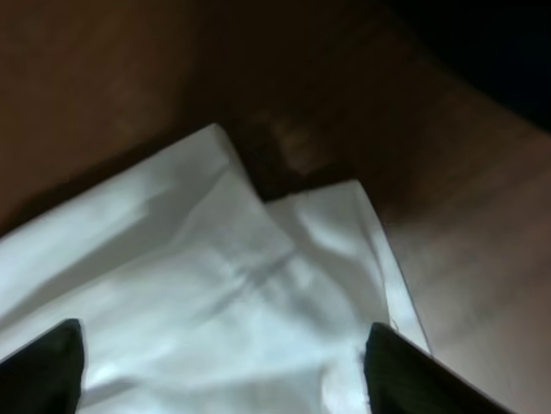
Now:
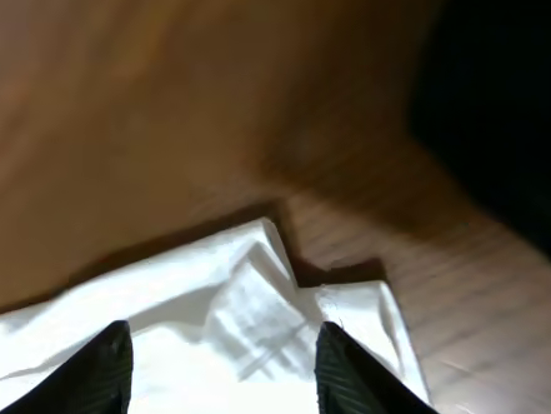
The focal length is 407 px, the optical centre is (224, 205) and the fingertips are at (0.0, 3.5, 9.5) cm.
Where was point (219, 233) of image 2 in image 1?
[164, 150]
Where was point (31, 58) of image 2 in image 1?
out of view
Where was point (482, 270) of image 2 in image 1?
[461, 152]
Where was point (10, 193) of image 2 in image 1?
out of view
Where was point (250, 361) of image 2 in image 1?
[230, 290]
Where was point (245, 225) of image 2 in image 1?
[192, 137]
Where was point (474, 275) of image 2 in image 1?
[452, 159]
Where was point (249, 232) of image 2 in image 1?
[198, 144]
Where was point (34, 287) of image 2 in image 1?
out of view
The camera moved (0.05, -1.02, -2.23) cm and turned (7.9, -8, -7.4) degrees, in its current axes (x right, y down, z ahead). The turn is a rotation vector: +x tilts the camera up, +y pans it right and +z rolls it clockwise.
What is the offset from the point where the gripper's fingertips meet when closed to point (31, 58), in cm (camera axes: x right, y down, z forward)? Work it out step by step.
In image 1: out of view, so can't triangulate
Estimated depth ≈ 18.2 cm
Right of the camera = (x - centre x) × depth / focal length = (31 - 224) × 18.2 / 407 = -8.6 cm
Down from the camera = (y - centre y) × depth / focal length = (58 - 205) × 18.2 / 407 = -6.6 cm
From the fingertips = (right, down, depth) - fingertips = (-8.6, -6.6, 18.2) - (0.0, 3.5, 9.5) = (-8.6, -10.1, 8.7) cm
Between the fingers? no
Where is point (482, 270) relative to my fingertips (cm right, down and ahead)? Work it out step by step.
In image 1: (461, 152)
Lens distortion: small
Without the rotation = (461, 152) rotated by (-7.9, 8, 7.4) degrees = (545, 244)
Disparity in x = 545 - 482 = 63 px
Pixels from centre = 545 - 224 = 321 px
Depth = (focal length × move right - pixels from centre × move ahead) / disparity = (407 × 0.05 - 321 × (-2.23)) / 63 = (20.35 - (-715.83)) / 63 = 736.18 / 63 = 11.7 cm
Right of the camera = (x - centre x) × depth / focal length = (482 - 224) × 11.7 / 407 = 7.4 cm
Down from the camera = (y - centre y) × depth / focal length = (270 - 205) × 11.7 / 407 = 1.9 cm
From the fingertips = (right, down, depth) - fingertips = (7.4, 1.9, 11.7) - (0.0, 3.5, 9.5) = (7.4, -1.6, 2.2) cm
Between the fingers? no
